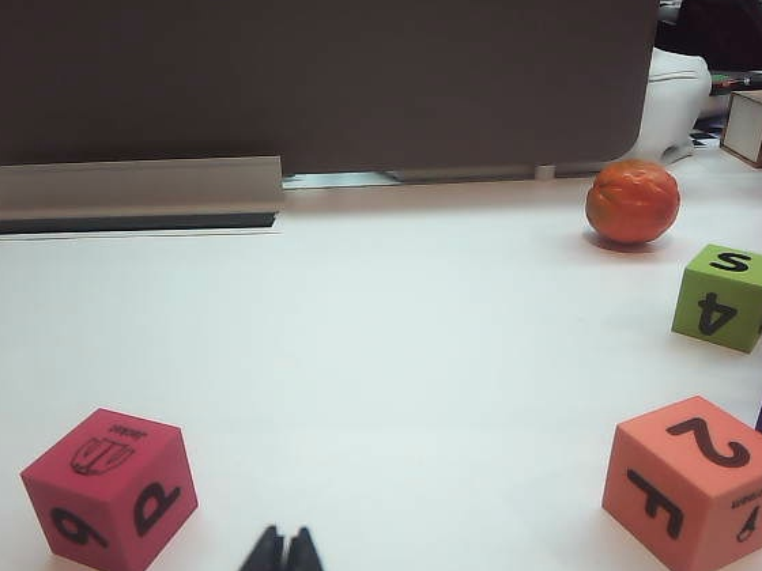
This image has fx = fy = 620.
To reach the green block near (727, 286) in this image, which way should the orange block near (690, 471) go vertically?

up

Is the orange block near (690, 471) closer to the camera or farther from it than the green block near (727, 286)?

closer

Which way does the red block near (110, 490) have to go in the picture to reach the green block near (727, 286)? Up or down?

up

Is the red block near (110, 490) positioned on the right or on the left of the green block near (727, 286), as seen in the image?

left

Should the orange block near (690, 471) be slid right or left to be centred horizontally, assuming the camera doesn't move?

left

